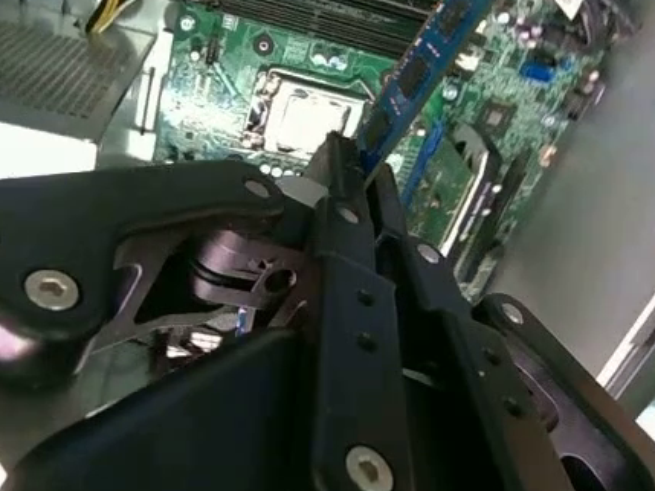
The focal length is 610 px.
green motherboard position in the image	x=280, y=38
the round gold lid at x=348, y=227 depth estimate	Not in frame
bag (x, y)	Can't see any bag
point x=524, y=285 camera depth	39.9 centimetres
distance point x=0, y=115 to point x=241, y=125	16.7 centimetres
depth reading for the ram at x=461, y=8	15.0 centimetres
